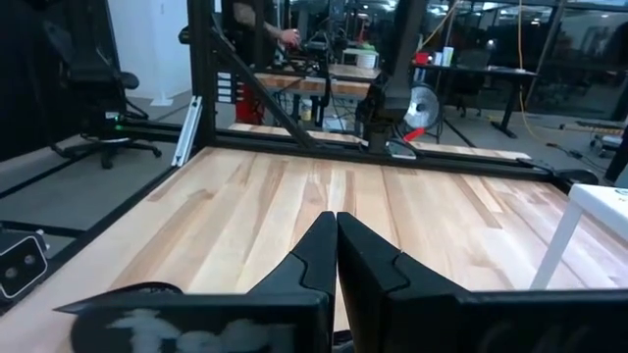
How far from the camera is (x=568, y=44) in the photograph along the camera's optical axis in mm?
3956

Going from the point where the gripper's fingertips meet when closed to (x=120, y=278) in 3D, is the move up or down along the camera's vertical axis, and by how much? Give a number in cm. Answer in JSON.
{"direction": "down", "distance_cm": 9.0}

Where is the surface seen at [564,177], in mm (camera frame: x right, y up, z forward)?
(495, -9, 622)

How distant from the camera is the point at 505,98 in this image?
4.156 meters

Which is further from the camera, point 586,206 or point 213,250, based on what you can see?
point 213,250

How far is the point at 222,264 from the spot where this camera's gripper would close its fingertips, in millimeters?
286

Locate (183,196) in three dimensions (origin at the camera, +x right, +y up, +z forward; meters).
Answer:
(-0.196, -0.035, 0.486)

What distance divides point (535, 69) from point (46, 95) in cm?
528.9

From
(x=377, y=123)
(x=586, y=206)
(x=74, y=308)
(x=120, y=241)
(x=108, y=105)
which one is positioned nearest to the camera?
(x=586, y=206)

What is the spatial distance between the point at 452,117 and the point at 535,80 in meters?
1.083

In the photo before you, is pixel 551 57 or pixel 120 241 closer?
pixel 120 241

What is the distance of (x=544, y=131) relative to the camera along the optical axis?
4.149 meters

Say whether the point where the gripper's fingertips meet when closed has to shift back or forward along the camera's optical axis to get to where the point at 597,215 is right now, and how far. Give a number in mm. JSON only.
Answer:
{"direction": "forward", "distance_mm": 119}

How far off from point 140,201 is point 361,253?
46.9 centimetres

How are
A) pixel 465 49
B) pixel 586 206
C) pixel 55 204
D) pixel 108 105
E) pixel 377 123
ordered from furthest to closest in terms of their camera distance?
1. pixel 465 49
2. pixel 55 204
3. pixel 108 105
4. pixel 377 123
5. pixel 586 206

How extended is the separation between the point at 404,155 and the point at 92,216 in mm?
1875

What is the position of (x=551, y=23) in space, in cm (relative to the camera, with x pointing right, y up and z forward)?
(294.8, 185.6, 389.9)

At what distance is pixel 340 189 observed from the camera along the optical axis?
1.795 feet

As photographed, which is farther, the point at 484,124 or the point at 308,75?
the point at 484,124

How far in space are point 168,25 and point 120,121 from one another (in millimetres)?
3415

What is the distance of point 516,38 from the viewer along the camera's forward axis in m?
3.987

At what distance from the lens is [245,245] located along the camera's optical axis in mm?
392

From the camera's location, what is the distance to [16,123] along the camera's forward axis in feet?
7.640

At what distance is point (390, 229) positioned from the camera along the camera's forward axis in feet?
1.468

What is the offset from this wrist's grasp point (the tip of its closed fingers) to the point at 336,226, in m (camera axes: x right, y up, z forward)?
(-0.004, 0.003, -0.017)

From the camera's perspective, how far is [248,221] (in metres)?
0.441

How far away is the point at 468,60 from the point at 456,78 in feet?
0.944
